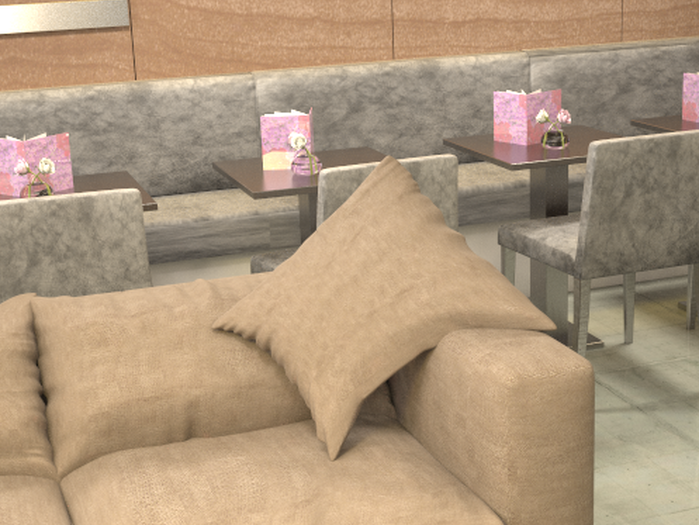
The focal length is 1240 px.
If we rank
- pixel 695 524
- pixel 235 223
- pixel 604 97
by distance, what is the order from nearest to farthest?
pixel 695 524 → pixel 235 223 → pixel 604 97

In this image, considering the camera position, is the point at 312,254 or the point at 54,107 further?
the point at 54,107

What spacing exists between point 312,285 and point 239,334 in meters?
0.19

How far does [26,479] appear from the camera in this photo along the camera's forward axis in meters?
2.27

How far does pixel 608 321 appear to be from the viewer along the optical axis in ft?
13.9

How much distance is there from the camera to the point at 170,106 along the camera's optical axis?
422 cm

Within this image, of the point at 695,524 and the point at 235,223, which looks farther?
the point at 235,223

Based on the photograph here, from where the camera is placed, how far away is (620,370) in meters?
3.77

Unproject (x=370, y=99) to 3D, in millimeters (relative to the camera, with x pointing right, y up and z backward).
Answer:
(75, 585, -4449)

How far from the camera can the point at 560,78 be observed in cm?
468

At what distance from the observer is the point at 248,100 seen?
4308 mm

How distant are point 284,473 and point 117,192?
3.21 ft

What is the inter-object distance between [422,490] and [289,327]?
0.39 metres

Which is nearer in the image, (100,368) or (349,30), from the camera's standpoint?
(100,368)

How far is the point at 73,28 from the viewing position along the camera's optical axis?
4.22m

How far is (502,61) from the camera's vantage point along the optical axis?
181 inches

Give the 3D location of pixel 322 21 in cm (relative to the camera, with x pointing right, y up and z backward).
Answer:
(-10, 87, -451)

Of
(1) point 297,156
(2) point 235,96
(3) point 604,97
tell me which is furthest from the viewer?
(3) point 604,97

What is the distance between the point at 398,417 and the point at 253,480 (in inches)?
16.2

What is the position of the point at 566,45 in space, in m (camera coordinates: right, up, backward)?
(0.84, 0.85, -4.85)

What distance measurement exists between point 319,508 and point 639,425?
1529mm

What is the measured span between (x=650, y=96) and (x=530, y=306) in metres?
2.81

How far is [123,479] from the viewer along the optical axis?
7.25ft
